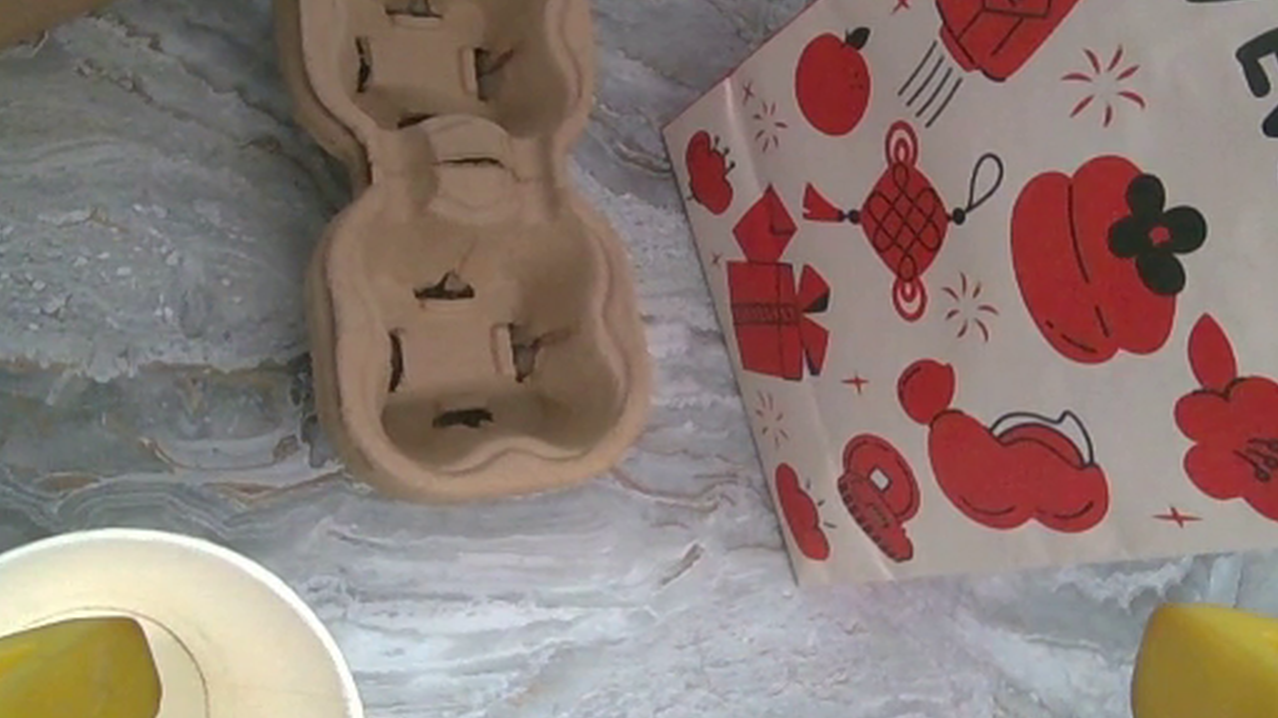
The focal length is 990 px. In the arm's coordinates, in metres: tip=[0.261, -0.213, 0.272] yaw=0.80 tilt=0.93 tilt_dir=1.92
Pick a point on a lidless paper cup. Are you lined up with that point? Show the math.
Lidless paper cup: at (188, 699)
Where the gripper would land if lowered straight down: (343, 665)
Gap right in the image: about -0.014 m
Gap up in the image: about -0.010 m
Image right, in the arm's axes = (cos(yaw), sin(yaw)) = (cos(0.80), sin(0.80)) = (0.697, 0.717)
Image up, in the arm's axes = (-sin(yaw), cos(yaw)) = (-0.717, 0.697)
Move = gap right * image right + gap up * image up = -0.014 * (0.697, 0.717) + (-0.010) * (-0.717, 0.697) = (-0.003, -0.017) m
Target = tip + move = (0.261, -0.213) + (-0.003, -0.017) = (0.258, -0.230) m
Length of the move = sqrt((-0.003)^2 + (-0.017)^2) = 0.017 m
Lined up (within 0.02 m)? 0.017 < 0.02, so yes
